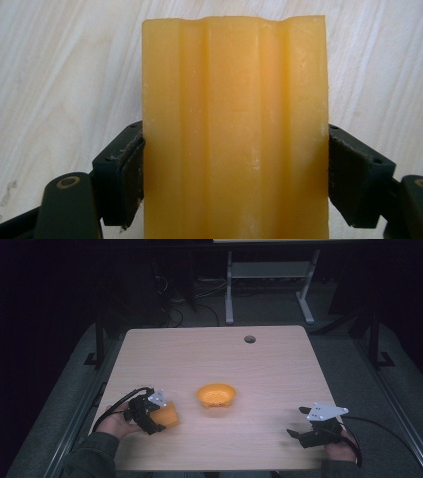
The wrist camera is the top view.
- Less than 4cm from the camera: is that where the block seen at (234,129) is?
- no
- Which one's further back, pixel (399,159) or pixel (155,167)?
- Of pixel (399,159) and pixel (155,167), the one farther from the camera is pixel (399,159).
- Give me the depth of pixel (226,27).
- The estimated depth of pixel (226,27) from the camera is 7.6cm.
